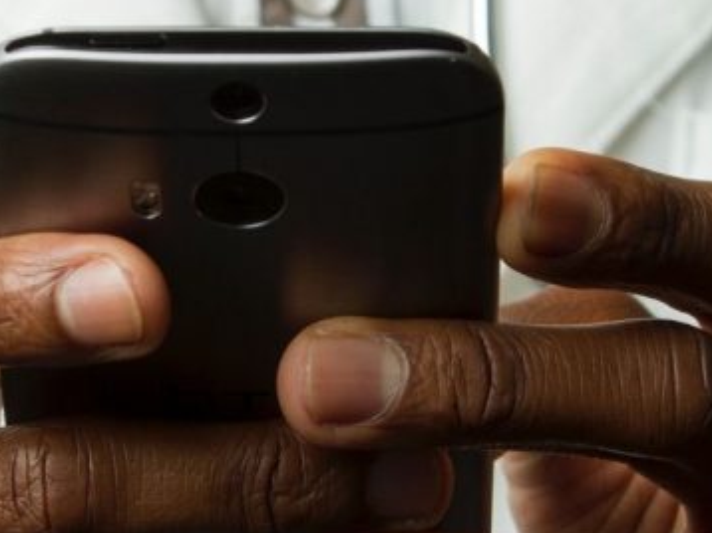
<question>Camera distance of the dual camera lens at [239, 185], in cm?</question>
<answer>34.9 cm</answer>
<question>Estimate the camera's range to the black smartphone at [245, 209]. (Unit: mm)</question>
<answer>350 mm</answer>
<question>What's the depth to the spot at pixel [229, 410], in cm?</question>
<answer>36.6 cm</answer>
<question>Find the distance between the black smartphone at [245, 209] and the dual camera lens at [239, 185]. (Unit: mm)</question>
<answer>3 mm</answer>
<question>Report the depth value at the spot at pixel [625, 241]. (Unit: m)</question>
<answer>0.354 m</answer>
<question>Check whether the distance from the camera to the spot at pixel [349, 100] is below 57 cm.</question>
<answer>yes</answer>
